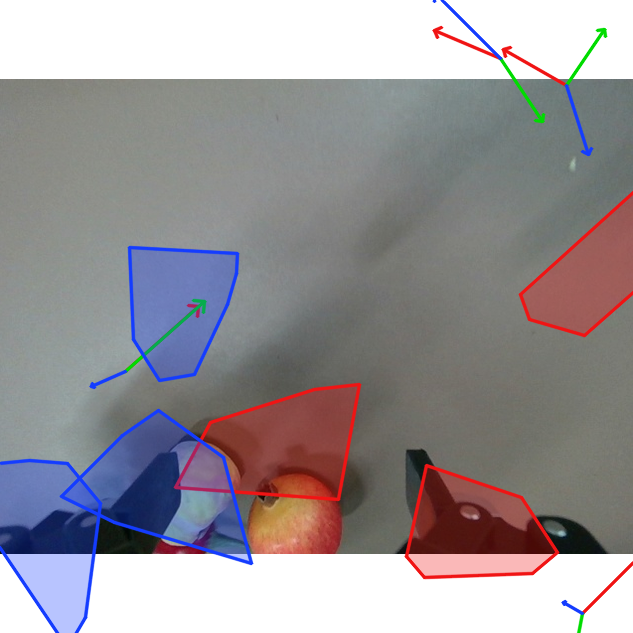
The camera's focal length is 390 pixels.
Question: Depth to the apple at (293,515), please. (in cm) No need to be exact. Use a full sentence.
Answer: The apple at (293,515) has a depth from the camera of 29 cm.

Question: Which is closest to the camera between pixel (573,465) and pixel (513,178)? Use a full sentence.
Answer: Comparing pixel (573,465) and pixel (513,178), the smaller distance from the camera belongs to pixel (513,178).

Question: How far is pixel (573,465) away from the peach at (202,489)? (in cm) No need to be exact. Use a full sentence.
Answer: The direct distance between pixel (573,465) and the peach at (202,489) works out to 28 cm.

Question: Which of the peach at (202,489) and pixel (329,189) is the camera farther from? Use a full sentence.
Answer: Seen from the camera, of the peach at (202,489) and pixel (329,189) the further one is the peach at (202,489).

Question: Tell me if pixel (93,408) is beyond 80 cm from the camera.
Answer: no

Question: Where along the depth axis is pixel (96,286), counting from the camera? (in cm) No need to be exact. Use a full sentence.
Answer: From where the picture was taken, pixel (96,286) is about 29 cm away.

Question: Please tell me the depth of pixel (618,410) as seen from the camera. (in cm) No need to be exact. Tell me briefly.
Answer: The camera depth at pixel (618,410) is 26 cm.

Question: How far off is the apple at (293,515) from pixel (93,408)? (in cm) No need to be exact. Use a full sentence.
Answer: A string stretched from pixel (93,408) to the apple at (293,515) would measure 20 cm.

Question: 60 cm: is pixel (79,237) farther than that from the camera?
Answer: no

